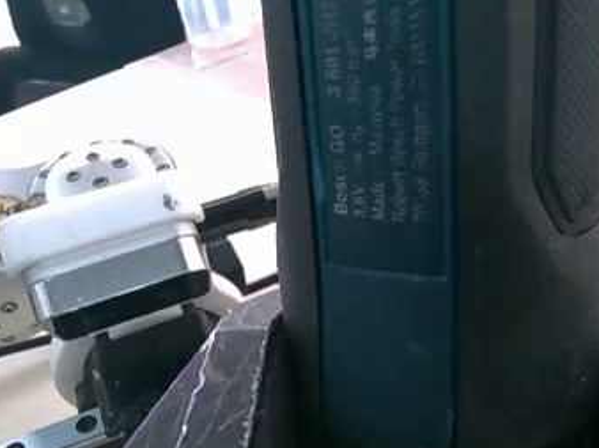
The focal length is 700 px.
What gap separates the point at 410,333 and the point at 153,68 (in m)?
0.763

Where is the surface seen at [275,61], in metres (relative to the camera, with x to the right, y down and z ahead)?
(-0.002, -0.016, 0.068)

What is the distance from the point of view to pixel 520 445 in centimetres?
7.0

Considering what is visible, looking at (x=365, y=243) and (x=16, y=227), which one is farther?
(x=16, y=227)

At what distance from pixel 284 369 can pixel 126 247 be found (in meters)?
0.116

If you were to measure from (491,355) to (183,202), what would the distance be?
0.140 metres

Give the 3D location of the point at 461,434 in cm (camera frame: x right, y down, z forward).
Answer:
(1.6, 2.1, 6.9)

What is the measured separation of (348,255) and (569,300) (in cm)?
2.2

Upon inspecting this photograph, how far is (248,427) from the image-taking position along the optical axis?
6.4cm

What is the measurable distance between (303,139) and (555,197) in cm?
2.4

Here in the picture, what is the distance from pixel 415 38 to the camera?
0.059 m

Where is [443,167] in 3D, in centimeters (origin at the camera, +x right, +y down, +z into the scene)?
(1.3, -0.5, 6.1)

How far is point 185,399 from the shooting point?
0.070 meters

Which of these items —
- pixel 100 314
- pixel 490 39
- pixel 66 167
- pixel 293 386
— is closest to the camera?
pixel 490 39

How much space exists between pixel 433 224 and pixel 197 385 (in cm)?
2.9

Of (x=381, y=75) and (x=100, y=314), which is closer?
(x=381, y=75)

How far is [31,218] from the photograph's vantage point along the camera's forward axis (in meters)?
0.192

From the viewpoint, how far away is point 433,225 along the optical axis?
0.063 metres

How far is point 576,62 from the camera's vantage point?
0.196 feet

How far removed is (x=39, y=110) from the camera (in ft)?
2.401

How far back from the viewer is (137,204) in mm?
193

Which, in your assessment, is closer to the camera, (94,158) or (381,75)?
(381,75)

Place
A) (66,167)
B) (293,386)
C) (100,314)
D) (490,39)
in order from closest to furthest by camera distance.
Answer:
1. (490,39)
2. (293,386)
3. (100,314)
4. (66,167)
